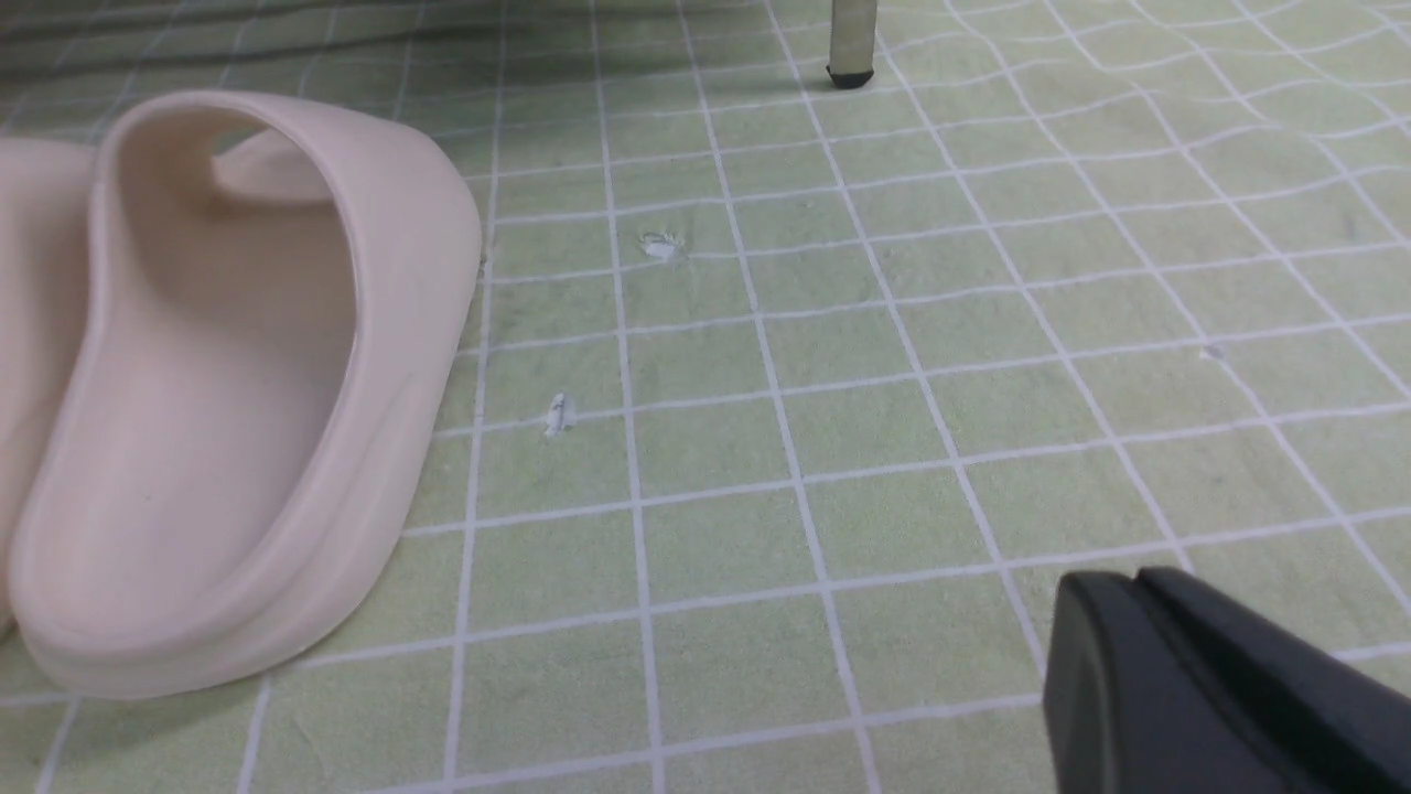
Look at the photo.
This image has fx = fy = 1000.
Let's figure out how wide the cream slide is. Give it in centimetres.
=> 10.0 centimetres
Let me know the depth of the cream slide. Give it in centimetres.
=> 31.3 centimetres
